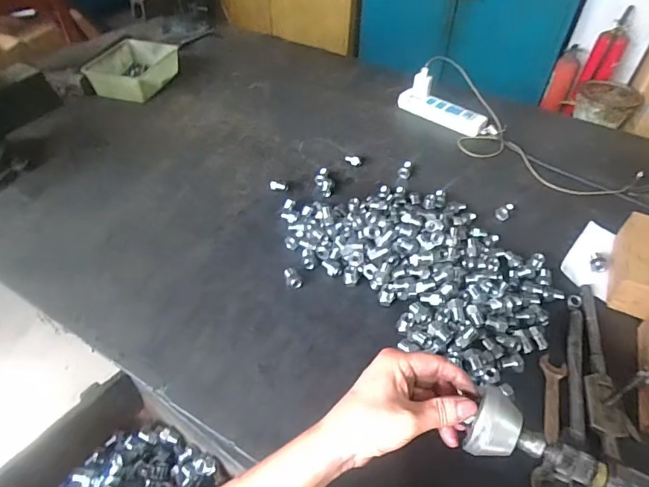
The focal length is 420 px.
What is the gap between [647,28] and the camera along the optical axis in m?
1.96

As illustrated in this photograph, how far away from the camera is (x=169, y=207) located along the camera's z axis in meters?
0.76

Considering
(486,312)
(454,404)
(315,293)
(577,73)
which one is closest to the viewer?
(454,404)

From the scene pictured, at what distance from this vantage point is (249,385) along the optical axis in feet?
1.76

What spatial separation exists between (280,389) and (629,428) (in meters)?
0.42

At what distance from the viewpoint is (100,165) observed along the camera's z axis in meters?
0.75

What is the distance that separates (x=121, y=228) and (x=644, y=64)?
2.49 metres

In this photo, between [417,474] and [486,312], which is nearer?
[417,474]

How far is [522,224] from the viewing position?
2.375 feet

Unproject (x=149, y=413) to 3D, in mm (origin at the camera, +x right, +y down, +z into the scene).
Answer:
(-288, 281, 690)

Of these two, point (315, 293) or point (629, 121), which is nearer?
point (315, 293)

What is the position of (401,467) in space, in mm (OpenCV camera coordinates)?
(83, 240, 440)

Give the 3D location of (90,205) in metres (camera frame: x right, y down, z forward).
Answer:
(-0.397, -0.064, 0.716)

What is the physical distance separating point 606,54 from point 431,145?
5.993 ft

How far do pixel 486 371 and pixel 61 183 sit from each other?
0.70 meters

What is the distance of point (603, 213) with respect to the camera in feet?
2.41

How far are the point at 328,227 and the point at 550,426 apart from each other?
0.40 meters

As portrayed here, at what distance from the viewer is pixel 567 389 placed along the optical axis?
503 millimetres

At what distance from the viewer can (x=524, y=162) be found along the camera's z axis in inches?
32.99

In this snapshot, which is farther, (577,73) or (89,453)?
(577,73)

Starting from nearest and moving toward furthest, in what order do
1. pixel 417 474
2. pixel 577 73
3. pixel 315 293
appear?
pixel 417 474, pixel 315 293, pixel 577 73

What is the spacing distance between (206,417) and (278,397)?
90mm

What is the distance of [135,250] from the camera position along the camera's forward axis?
2.237 ft
